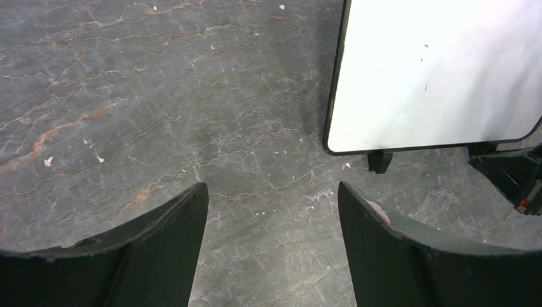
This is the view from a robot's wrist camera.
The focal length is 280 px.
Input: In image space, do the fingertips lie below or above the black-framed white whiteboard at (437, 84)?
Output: Below.
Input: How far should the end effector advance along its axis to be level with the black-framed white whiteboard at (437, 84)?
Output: 16.8 centimetres.
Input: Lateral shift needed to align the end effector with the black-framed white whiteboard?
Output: Right by 18.1 centimetres.
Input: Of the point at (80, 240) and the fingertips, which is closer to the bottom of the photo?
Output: The point at (80, 240).
